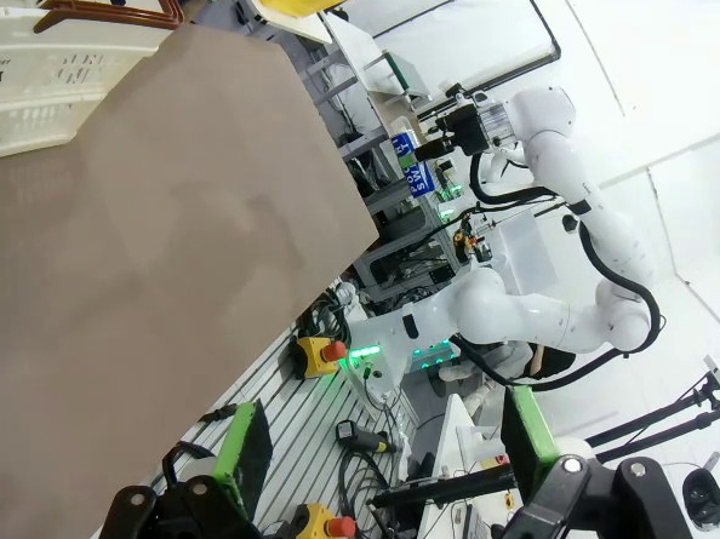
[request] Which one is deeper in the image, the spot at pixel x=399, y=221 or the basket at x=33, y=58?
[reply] the spot at pixel x=399, y=221
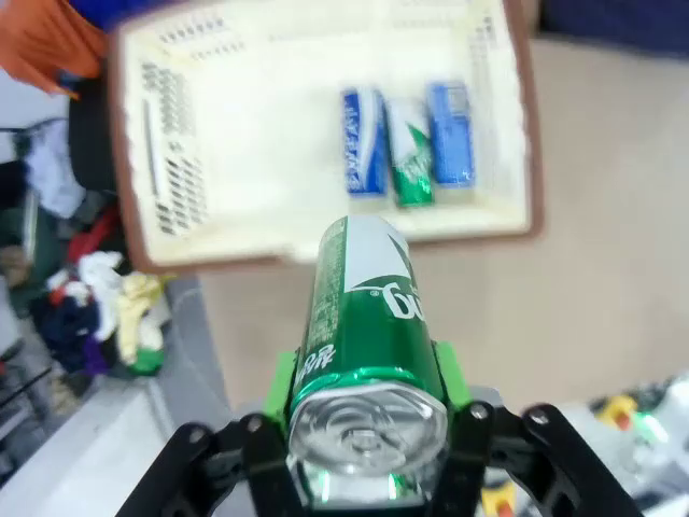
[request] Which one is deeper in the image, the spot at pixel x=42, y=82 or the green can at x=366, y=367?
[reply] the spot at pixel x=42, y=82
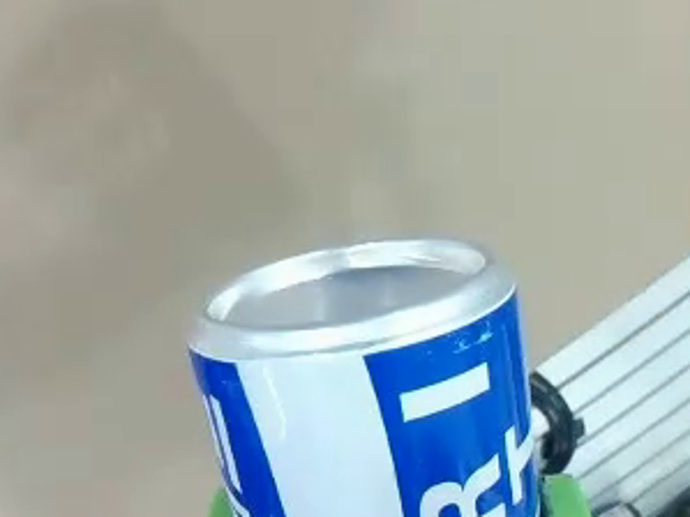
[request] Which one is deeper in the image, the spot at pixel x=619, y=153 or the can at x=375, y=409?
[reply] the spot at pixel x=619, y=153
